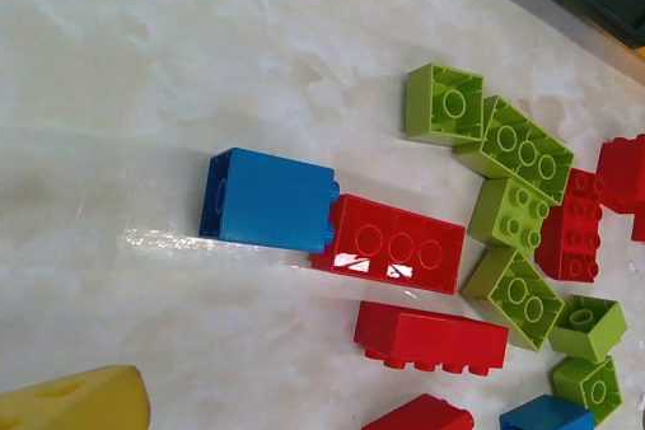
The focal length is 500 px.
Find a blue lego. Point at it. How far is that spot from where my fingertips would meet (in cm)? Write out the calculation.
Where the fingertips would meet: pixel (396, 395), depth ≈ 9.4 cm
Blue lego: pixel (269, 201), depth ≈ 17.2 cm
Ahead = object depth - fingertip depth = 17.2 - 9.4 = 7.8 cm
Right of the fingertips ≈ -4.3 cm
Down from the fingertips ≈ -3.8 cm
Straight-line distance = √(ahead² + right² + down²) = √(7.8² + (-4.3)² + (-3.8)²) = 9.7 cm
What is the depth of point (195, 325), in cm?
18.9
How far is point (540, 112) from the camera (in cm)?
29.4
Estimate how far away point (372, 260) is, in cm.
20.5
